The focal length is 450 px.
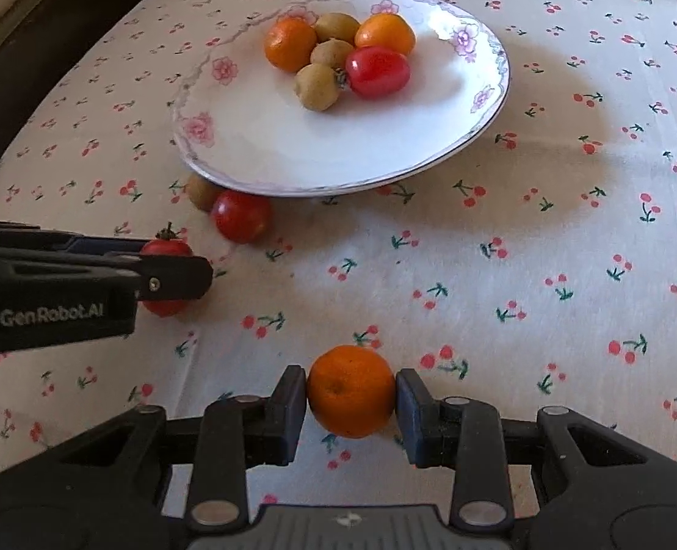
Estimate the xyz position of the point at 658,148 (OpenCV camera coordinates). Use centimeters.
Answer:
(17.8, -7.1, 20.0)

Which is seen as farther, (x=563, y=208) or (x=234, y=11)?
(x=234, y=11)

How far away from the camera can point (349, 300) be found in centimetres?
19.8

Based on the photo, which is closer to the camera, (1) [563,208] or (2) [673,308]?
(2) [673,308]

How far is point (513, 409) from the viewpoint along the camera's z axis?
16.3 centimetres

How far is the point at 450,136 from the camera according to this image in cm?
21.0

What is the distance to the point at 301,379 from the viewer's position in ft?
0.441

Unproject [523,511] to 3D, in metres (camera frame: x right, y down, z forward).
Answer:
(0.061, 0.079, 0.127)

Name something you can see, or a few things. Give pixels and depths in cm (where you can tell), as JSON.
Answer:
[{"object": "tomato", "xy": [164, 249]}, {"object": "orange", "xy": [351, 390], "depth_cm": 13.1}, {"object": "white floral plate", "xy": [283, 154], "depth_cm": 23.6}]

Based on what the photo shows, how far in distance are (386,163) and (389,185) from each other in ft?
0.036

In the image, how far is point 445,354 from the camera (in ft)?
0.588

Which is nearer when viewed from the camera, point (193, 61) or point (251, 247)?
point (251, 247)

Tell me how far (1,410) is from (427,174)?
271 mm

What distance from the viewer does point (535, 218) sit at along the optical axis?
19.8 centimetres

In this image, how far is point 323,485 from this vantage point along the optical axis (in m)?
0.163

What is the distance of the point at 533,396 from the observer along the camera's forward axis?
16.3 centimetres

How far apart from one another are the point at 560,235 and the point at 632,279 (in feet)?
0.132

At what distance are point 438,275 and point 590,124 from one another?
5.15 inches
